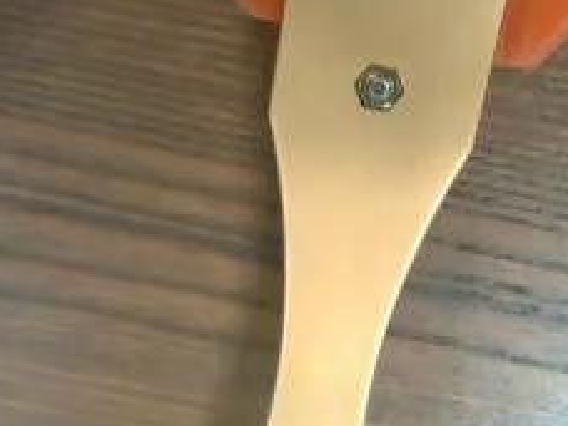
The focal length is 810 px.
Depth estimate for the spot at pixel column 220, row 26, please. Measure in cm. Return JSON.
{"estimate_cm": 14.8}

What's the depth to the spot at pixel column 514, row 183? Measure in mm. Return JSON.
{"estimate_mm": 149}

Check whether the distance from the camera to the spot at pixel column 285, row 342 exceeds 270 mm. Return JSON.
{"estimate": false}

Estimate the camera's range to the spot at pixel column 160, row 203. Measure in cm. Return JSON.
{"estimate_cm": 16.0}

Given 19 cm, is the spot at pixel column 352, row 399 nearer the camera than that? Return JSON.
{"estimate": true}

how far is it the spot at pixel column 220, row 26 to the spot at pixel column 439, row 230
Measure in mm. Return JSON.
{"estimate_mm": 56}

